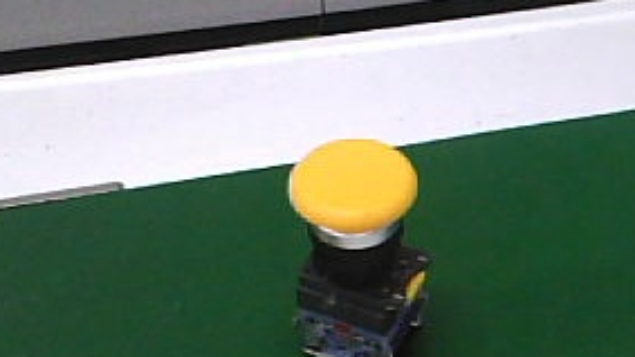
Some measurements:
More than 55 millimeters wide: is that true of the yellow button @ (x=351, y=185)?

No

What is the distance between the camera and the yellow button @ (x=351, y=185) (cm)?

~31.6 centimeters

